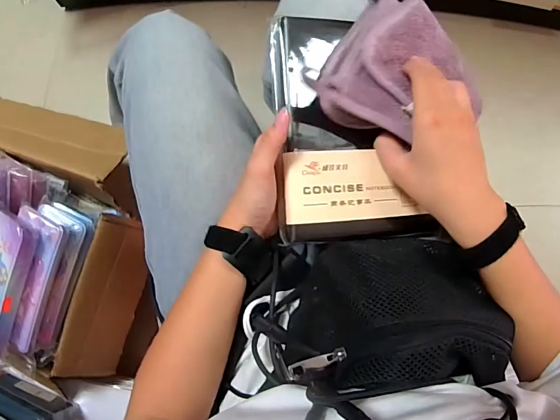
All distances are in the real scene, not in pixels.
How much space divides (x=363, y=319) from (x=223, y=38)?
0.681 meters

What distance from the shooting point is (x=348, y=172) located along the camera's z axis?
36.9 centimetres

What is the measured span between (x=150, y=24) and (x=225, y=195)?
0.207 m

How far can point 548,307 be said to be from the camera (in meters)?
0.309

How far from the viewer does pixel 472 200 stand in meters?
0.308

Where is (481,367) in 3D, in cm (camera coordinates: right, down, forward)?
(15.2, 12.6, 28.5)

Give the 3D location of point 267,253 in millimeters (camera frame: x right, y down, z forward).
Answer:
(-12, 40, 393)

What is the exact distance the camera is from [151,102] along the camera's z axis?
0.402m

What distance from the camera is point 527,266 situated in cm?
31.1

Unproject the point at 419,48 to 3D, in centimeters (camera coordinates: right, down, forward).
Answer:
(13.0, -15.0, 35.9)

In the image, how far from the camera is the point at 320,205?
1.203ft

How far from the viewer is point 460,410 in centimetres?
23.2

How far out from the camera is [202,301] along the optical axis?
35.9cm

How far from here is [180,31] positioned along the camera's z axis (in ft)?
1.361

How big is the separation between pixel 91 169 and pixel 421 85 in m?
0.519
